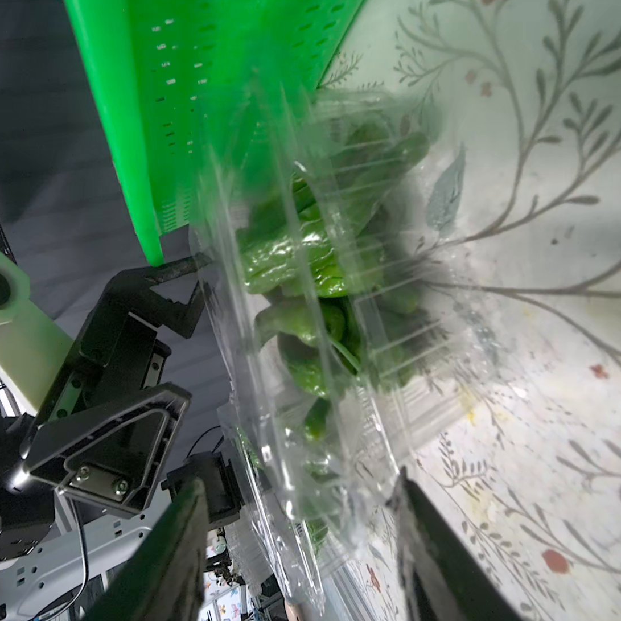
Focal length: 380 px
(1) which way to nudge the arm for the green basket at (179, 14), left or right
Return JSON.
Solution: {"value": "left"}
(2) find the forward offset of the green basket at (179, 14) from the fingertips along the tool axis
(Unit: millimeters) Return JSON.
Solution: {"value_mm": 58}
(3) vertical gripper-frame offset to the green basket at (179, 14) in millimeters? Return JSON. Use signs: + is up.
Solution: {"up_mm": 102}
